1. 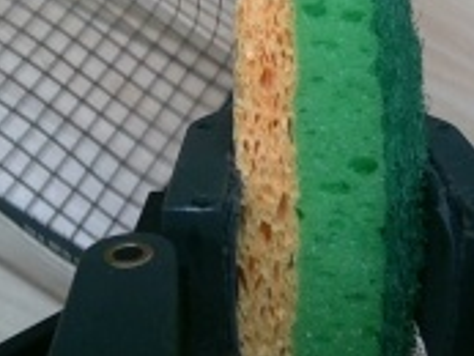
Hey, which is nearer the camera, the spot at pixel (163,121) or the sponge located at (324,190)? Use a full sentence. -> Weighing the spot at pixel (163,121) against the sponge located at (324,190) for camera distance, the nearer is the sponge located at (324,190).
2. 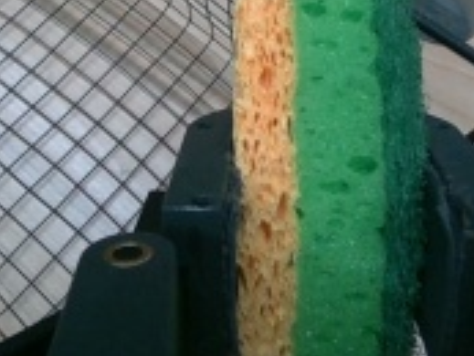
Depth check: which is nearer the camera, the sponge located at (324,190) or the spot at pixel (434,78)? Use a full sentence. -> Of the sponge located at (324,190) and the spot at pixel (434,78), the one in front from the camera's view is the sponge located at (324,190).
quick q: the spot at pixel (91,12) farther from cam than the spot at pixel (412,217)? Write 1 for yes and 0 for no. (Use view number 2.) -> 1
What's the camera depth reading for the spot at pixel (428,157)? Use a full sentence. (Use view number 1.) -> Relative to the camera, the spot at pixel (428,157) sits at a depth of 9cm.
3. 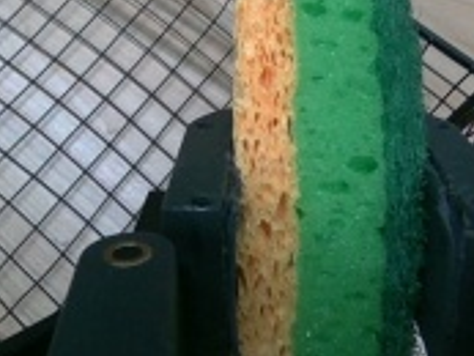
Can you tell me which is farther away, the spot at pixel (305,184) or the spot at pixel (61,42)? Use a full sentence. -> Between the spot at pixel (305,184) and the spot at pixel (61,42), the more distant from the lens is the spot at pixel (61,42).
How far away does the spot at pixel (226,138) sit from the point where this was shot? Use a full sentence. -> The depth of the spot at pixel (226,138) is 10cm.
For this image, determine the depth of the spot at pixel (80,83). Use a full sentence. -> Relative to the camera, the spot at pixel (80,83) sits at a depth of 23cm.
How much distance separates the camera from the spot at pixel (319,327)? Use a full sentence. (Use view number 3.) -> In camera coordinates, the spot at pixel (319,327) has a depth of 8cm.
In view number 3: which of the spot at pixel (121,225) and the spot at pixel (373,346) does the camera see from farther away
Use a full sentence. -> Of the spot at pixel (121,225) and the spot at pixel (373,346), the one sitting further away is the spot at pixel (121,225).
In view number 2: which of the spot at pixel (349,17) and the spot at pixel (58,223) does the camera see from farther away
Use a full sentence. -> Of the spot at pixel (349,17) and the spot at pixel (58,223), the one sitting further away is the spot at pixel (58,223).
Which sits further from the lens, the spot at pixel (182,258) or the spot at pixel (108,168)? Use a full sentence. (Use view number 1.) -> Between the spot at pixel (108,168) and the spot at pixel (182,258), the object deeper in the scene is the spot at pixel (108,168).
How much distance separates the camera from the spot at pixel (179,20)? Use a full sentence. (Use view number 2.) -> The camera is separated from the spot at pixel (179,20) by 28cm.
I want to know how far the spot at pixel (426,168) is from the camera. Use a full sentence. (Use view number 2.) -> The camera sees the spot at pixel (426,168) at a depth of 8cm.
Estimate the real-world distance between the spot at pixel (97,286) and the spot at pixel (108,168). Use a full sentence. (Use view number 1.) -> In the real scene, the spot at pixel (97,286) and the spot at pixel (108,168) are separated by 24cm, point to point.
